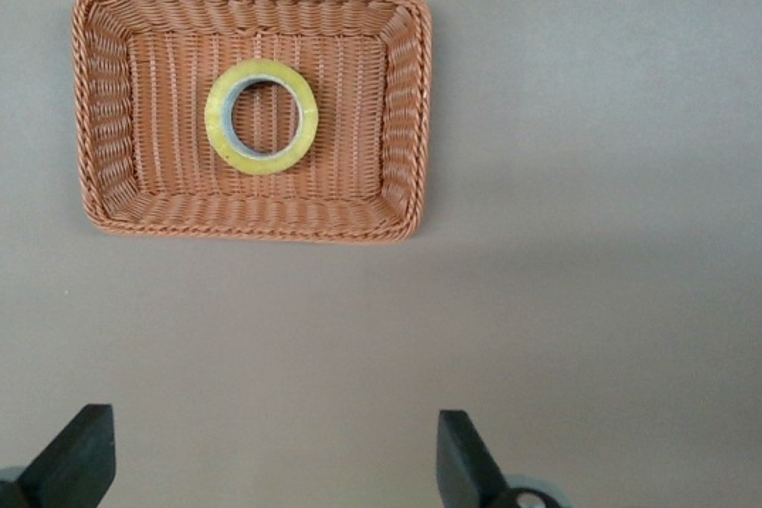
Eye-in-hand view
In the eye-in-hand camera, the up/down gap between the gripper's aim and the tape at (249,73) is 7.2 inches up.
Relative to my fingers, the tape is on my left.
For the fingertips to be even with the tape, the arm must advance 15.3 inches.
